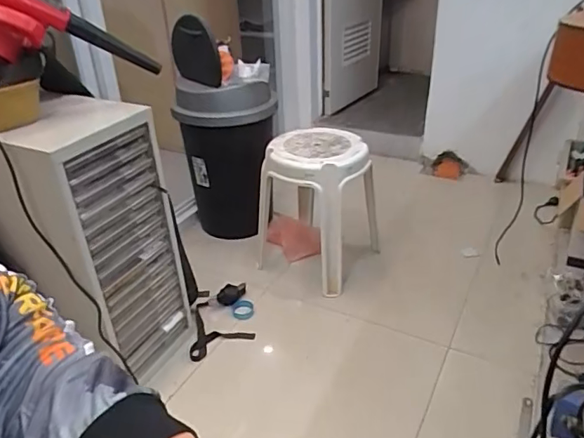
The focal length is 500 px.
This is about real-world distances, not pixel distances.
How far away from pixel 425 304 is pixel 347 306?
0.803ft

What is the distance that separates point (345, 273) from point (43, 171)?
45.24 inches

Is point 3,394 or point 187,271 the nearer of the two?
point 3,394

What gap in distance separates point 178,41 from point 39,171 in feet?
3.236

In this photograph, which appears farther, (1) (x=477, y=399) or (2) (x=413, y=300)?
(2) (x=413, y=300)

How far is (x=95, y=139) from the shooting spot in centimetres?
102.2

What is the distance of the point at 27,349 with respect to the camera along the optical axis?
0.350 m

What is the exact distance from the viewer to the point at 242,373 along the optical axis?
1466 millimetres

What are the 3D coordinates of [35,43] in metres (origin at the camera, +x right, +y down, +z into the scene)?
(-0.526, -0.361, 1.038)

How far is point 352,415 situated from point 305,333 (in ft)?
0.987

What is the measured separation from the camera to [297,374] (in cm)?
148.2

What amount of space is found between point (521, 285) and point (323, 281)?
25.13 inches

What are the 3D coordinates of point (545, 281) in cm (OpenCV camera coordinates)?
(82.6, 20.5, 161.8)

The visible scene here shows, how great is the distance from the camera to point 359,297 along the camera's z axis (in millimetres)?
1652

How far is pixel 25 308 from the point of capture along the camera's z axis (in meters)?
0.383

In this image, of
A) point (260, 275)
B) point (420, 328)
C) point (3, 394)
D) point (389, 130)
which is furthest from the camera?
point (389, 130)

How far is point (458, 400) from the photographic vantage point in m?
1.304

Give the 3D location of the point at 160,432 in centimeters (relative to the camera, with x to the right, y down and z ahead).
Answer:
(-7.7, 12.5, 29.6)

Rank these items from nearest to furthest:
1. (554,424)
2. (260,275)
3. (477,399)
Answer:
(554,424), (477,399), (260,275)

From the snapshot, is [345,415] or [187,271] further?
[187,271]

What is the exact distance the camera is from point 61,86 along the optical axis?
1290 mm

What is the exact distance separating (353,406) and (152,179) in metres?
0.810

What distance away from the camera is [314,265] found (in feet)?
5.875
